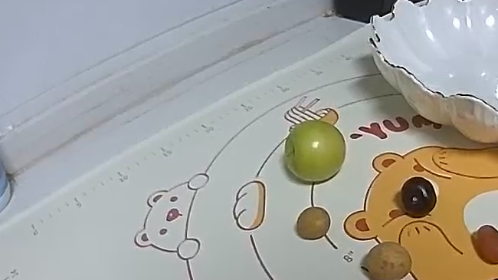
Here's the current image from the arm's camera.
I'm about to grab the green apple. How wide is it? 4.6 centimetres
